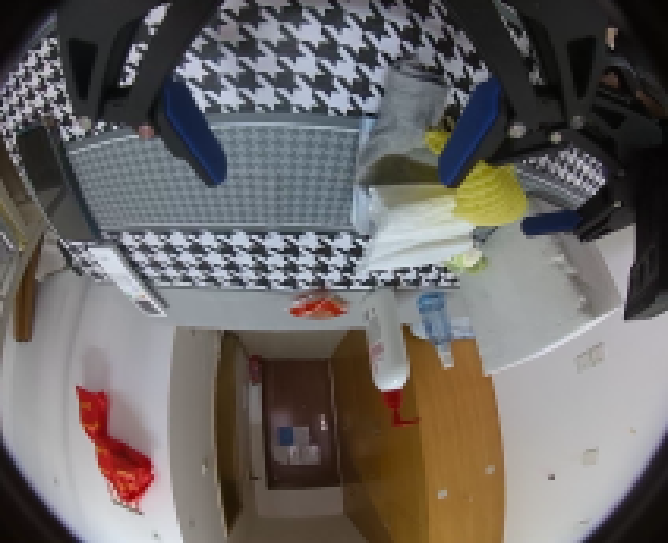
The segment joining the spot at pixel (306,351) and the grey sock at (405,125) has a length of 137.9 inches.
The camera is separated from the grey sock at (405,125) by 5.4 inches.
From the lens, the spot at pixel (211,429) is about 54.6 inches away.
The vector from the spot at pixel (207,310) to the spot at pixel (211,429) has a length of 65.2 inches.
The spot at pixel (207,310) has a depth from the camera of 15.3 inches.
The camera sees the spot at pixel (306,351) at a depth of 131.5 inches.
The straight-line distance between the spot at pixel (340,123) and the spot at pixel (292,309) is 10.5 inches.
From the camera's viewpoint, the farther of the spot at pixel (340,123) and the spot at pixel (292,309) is the spot at pixel (292,309).
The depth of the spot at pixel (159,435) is 30.2 inches.
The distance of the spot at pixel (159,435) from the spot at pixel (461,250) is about 53.9 inches.
